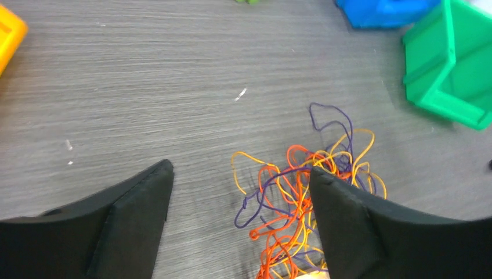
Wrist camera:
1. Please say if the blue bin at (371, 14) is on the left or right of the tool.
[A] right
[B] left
[A] right
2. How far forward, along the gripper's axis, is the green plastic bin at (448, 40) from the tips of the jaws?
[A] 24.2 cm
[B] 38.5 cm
[A] 24.2 cm
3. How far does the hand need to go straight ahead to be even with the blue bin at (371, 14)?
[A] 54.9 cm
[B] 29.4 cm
[B] 29.4 cm
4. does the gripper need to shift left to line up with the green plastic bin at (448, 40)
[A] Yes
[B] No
[B] No
